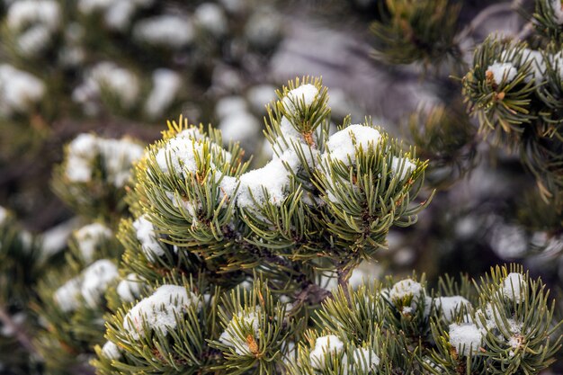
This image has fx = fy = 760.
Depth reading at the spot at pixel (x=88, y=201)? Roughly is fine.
0.73 m
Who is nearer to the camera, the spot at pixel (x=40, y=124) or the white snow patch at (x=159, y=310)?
the white snow patch at (x=159, y=310)
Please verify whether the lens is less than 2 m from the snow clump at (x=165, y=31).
yes
